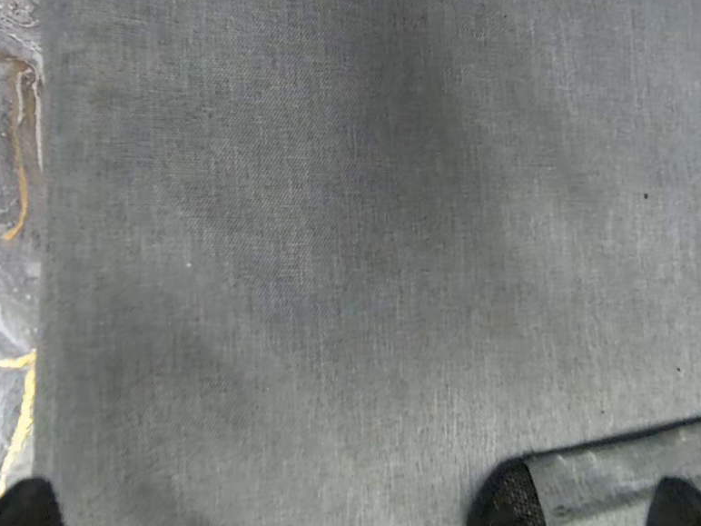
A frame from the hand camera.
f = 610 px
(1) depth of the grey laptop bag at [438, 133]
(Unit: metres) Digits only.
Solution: 0.190
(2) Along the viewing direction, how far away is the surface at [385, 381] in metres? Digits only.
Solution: 0.182
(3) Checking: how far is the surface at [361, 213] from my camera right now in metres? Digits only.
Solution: 0.181
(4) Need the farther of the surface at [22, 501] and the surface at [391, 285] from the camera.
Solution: surface at [391, 285]
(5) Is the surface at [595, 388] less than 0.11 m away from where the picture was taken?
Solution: Nope
